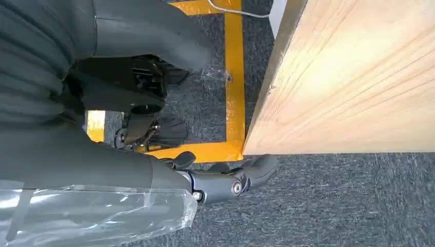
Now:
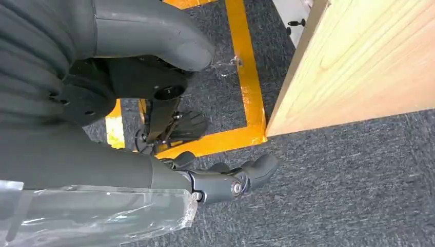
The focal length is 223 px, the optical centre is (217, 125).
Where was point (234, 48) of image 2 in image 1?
[225, 63]
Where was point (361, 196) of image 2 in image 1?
[322, 225]
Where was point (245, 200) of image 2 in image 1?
[213, 213]
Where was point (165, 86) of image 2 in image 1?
[141, 105]
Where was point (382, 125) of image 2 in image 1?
[353, 161]
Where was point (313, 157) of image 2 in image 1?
[284, 182]
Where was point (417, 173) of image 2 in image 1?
[377, 211]
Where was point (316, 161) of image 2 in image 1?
[286, 186]
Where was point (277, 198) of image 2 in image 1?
[244, 216]
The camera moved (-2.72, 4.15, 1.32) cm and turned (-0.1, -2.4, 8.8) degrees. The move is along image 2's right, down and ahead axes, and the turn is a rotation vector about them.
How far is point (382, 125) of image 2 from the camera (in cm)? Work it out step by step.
Match in image 1: (353, 161)
Lens distortion: small
Corrected for the turn = (353, 161) rotated by (0.1, 2.4, -8.8) degrees = (370, 139)
Parallax in y = 139 - 125 = 14 px
Pixels from centre = 139 - 125 = 14 px
Depth = (focal length * move down - pixels from centre * move ahead) / parallax = (223 * 4.15 - 14 * 1.32) / 14 = (925.45 - 18.48) / 14 = 906.97 / 14 = 64.8 cm
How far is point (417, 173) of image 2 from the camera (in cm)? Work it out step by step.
Match in image 1: (377, 211)
Lens distortion: small
Corrected for the turn = (377, 211) rotated by (0.1, 2.4, -8.8) degrees = (403, 186)
Parallax in x = 403 - 417 = -14 px
Pixels from centre = 403 - 217 = 186 px
Depth = (focal length * move right - pixels from centre * move ahead) / parallax = (223 * (-2.72) - 186 * 1.32) / (-14) = (-606.56 - 245.52) / (-14) = -852.08 / (-14) = 60.9 cm
